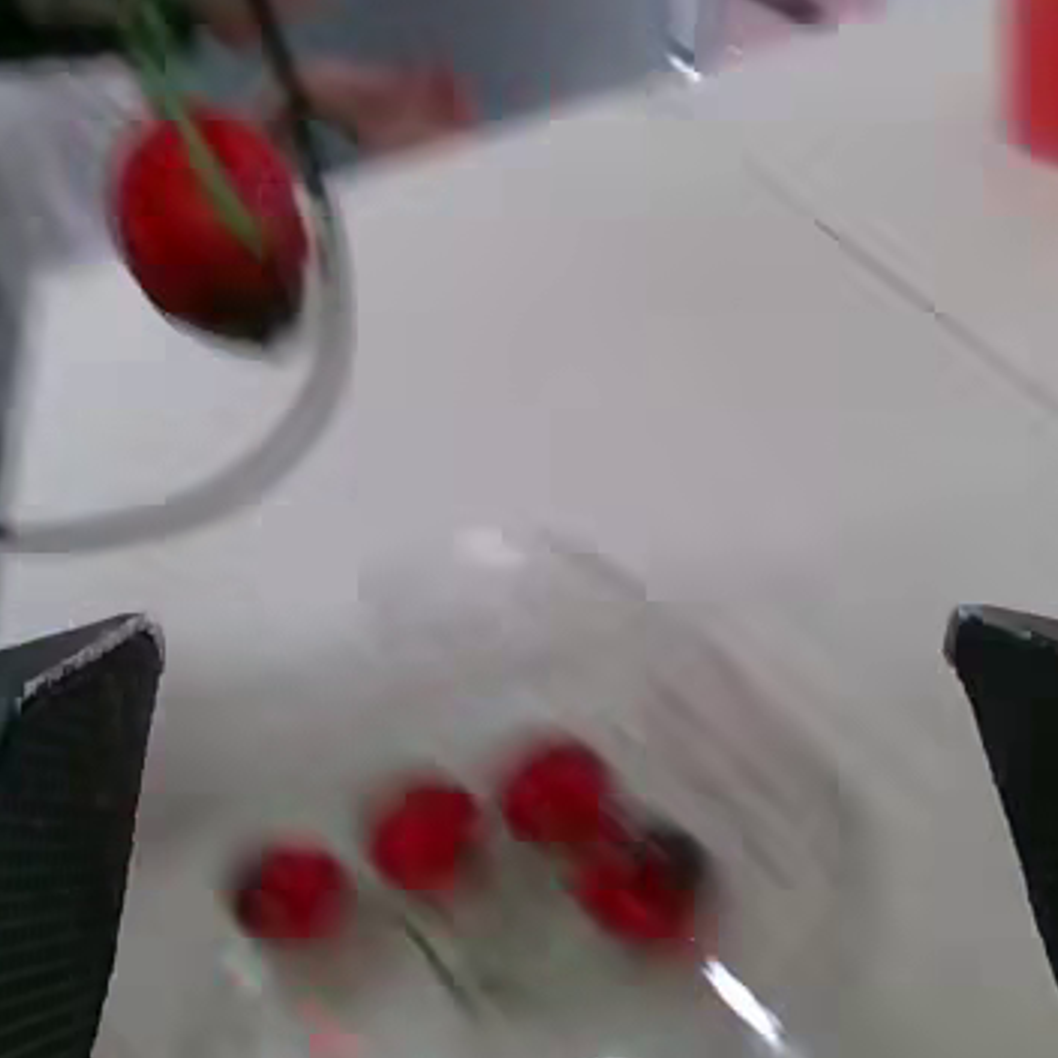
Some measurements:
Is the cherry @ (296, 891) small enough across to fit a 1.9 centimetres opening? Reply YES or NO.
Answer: NO
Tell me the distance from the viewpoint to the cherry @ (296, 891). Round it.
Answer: Approximately 30 centimetres.
